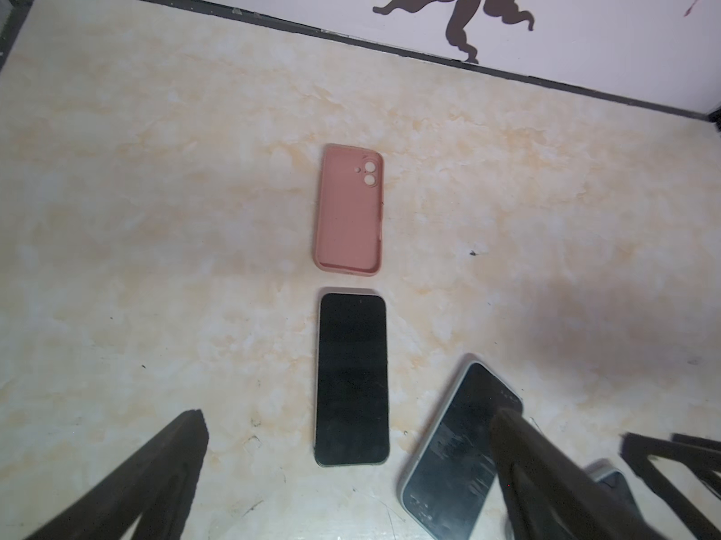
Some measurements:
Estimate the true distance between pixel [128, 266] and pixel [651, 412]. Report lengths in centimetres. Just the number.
59.7
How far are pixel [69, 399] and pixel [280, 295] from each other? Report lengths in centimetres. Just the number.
18.7
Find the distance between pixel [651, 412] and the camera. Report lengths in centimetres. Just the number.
38.3
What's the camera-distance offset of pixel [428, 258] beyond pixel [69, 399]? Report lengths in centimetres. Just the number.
12.3
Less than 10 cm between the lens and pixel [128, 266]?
No.
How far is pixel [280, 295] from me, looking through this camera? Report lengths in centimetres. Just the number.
30.7
